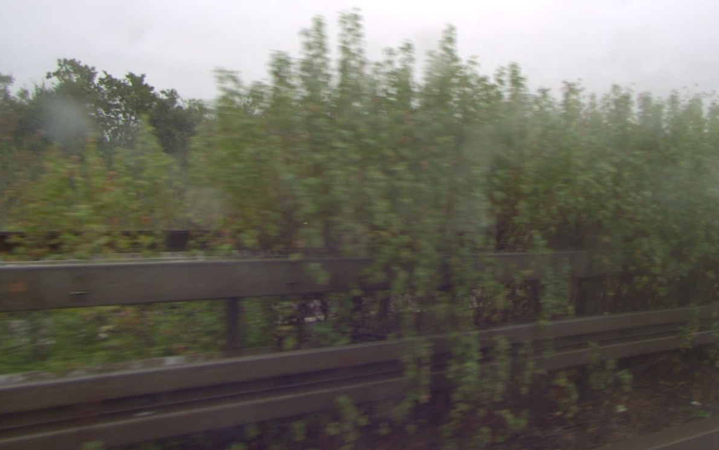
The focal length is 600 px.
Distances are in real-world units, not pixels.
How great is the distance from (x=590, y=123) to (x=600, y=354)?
158 cm

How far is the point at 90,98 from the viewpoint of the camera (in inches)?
1068

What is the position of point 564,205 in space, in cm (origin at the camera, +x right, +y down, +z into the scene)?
(134, -12, 391)

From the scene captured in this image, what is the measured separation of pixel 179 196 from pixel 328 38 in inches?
93.8

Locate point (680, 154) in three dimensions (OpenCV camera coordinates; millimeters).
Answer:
(2242, -470, 4190)

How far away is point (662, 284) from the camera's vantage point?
4.43 meters

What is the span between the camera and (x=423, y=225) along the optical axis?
3.33m

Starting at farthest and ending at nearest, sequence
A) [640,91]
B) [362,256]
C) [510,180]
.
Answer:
[640,91]
[510,180]
[362,256]

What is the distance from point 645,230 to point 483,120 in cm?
162

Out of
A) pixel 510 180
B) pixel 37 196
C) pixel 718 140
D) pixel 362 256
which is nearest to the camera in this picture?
pixel 362 256

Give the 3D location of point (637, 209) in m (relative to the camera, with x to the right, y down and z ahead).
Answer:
(1.86, -0.10, 4.04)

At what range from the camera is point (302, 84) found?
3009 mm

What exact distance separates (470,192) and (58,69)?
1113 inches

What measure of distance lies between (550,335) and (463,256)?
1.00 metres

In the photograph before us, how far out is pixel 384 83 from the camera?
316 centimetres

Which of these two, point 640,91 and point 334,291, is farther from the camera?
point 640,91

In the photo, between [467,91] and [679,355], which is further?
[679,355]

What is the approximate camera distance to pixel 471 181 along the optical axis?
3.21 metres

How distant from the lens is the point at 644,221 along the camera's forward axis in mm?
4115

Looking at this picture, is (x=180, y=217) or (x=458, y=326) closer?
(x=458, y=326)

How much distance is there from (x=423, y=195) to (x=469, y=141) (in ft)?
2.44

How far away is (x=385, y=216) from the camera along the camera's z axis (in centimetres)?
287

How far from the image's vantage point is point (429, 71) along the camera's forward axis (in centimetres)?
360
